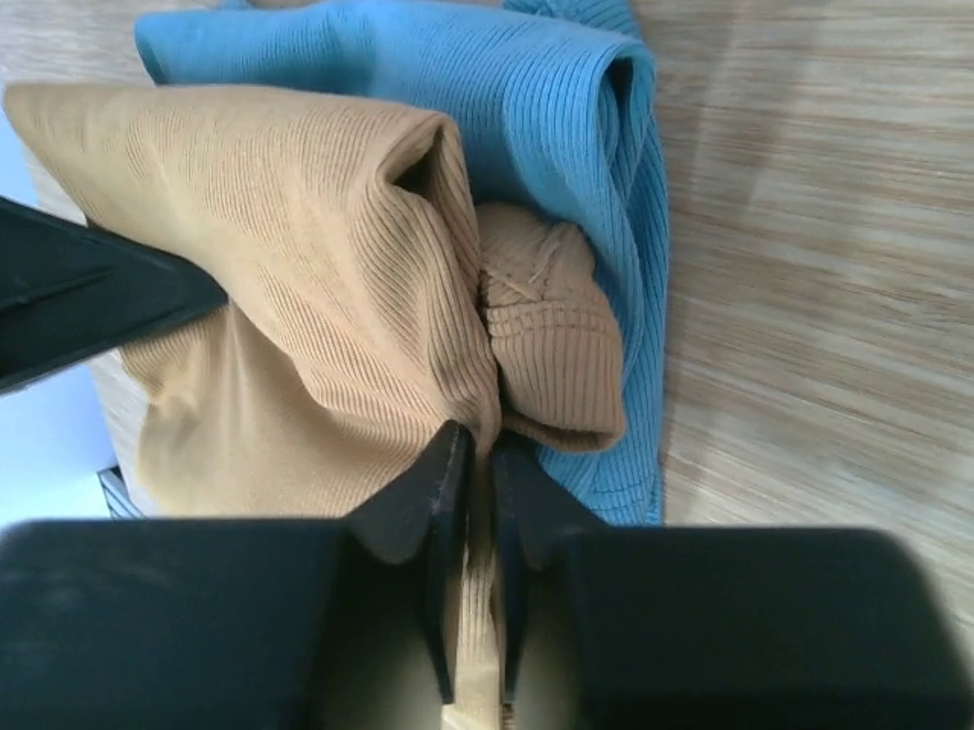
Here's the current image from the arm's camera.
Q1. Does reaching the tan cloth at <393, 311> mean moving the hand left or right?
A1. Easy: left.

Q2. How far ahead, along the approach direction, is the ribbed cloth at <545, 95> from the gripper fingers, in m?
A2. Approx. 0.024 metres.

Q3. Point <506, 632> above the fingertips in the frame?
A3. No.

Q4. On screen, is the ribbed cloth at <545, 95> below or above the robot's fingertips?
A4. The ribbed cloth at <545, 95> appears above the robot's fingertips in the 2D image.

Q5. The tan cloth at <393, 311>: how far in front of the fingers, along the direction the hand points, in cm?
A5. 0.5 centimetres from the fingertips.

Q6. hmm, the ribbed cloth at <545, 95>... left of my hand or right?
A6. I'm going with right.

